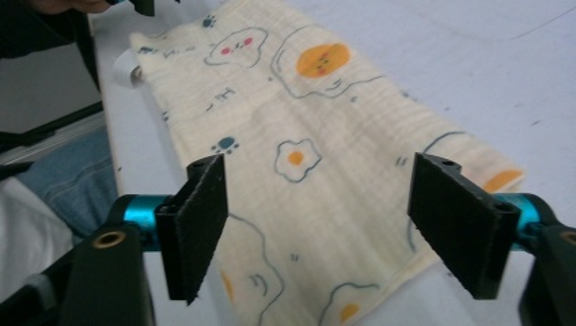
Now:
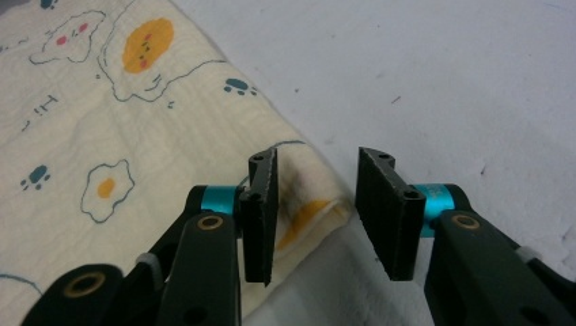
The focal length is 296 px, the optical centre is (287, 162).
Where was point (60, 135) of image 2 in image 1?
[242, 117]
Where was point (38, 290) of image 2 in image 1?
[248, 223]
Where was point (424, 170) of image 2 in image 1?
[568, 170]
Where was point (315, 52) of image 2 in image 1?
[461, 84]
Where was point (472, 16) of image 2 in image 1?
out of view
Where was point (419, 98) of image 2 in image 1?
[554, 123]
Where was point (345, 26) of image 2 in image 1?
[483, 70]
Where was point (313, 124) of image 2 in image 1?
[469, 132]
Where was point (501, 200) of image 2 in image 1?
out of view
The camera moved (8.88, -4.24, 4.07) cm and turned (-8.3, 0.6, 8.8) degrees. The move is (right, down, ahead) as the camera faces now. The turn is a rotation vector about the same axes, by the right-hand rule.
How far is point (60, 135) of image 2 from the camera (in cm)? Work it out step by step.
Same point in image 1: (242, 117)
Lens distortion: small
Without the rotation = (242, 117) rotated by (8.3, -0.6, -8.8) degrees = (227, 80)
Parallax in x = 227 - 60 = 167 px
Pixels from centre = 227 - 287 = -60 px
Depth = (focal length * move right - pixels from centre * move ahead) / parallax = (296 * 8.88 - (-60) * 4.07) / 167 = (2628.48 - (-244.2)) / 167 = 2872.68 / 167 = 17.2 cm
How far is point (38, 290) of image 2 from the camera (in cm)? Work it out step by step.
Same point in image 1: (248, 223)
Lens distortion: small
Without the rotation = (248, 223) rotated by (8.3, -0.6, -8.8) degrees = (252, 185)
Parallax in x = 252 - 38 = 214 px
Pixels from centre = 252 - 287 = -35 px
Depth = (focal length * move right - pixels from centre * move ahead) / parallax = (296 * 8.88 - (-35) * 4.07) / 214 = (2628.48 - (-142.45)) / 214 = 2770.93 / 214 = 12.9 cm
